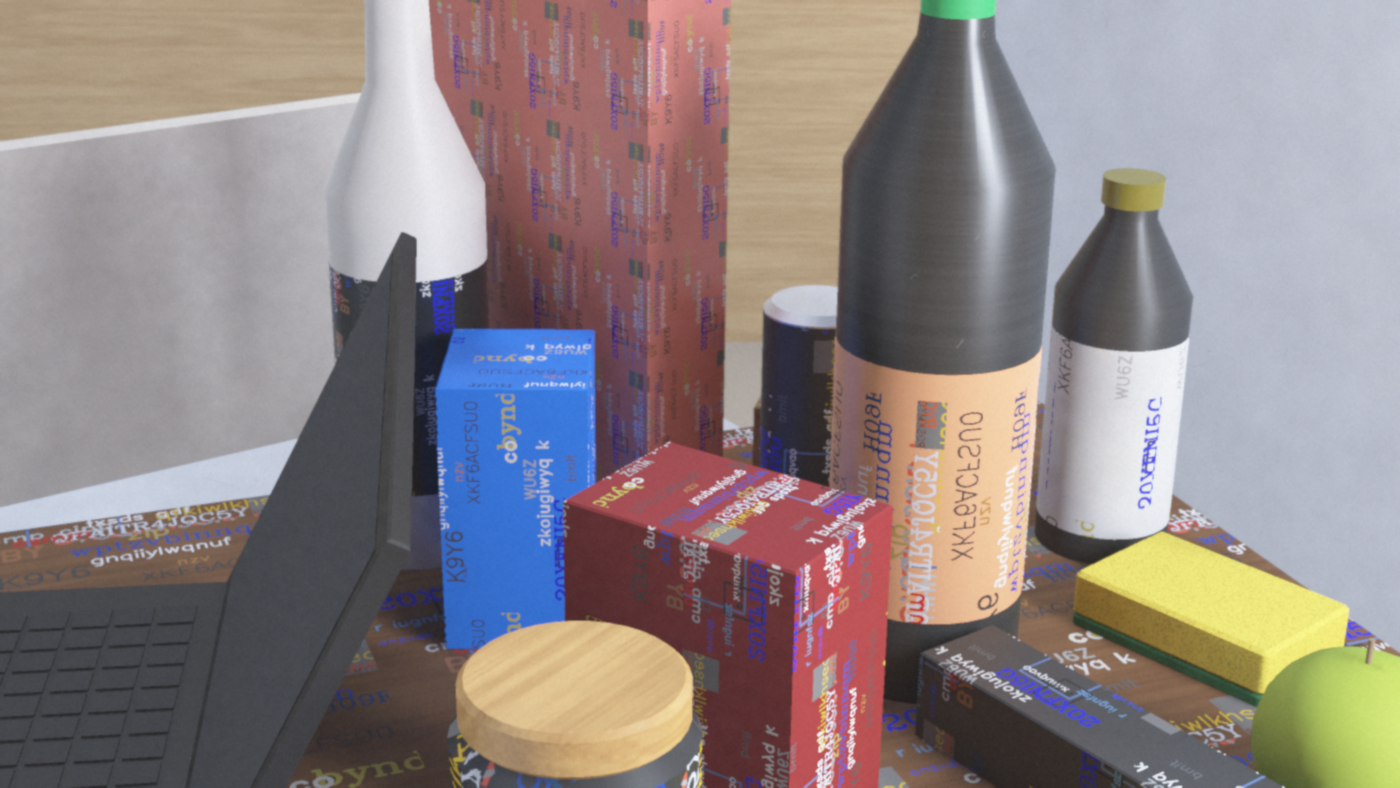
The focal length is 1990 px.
point (1389, 666) depth (from camera):
30.0 inches
the sponge located at (1205, 614) depth (from camera):
35.1 inches
the box located at (510, 474) depth (from camera):
34.6 inches
the bottle located at (1114, 379) depth (from camera):
37.8 inches
